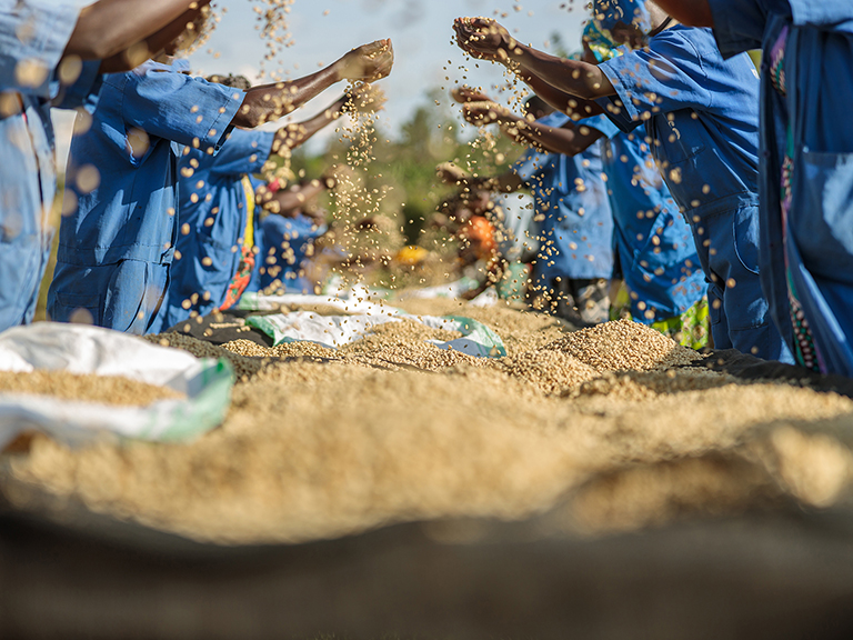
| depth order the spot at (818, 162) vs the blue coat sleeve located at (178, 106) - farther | the blue coat sleeve located at (178, 106) |
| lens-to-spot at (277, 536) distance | 1.29 m |
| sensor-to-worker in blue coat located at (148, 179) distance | 2.31 m |
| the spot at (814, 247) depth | 1.67 m |
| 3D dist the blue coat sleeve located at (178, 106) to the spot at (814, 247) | 1.41 m |
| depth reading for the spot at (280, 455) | 1.33 m |
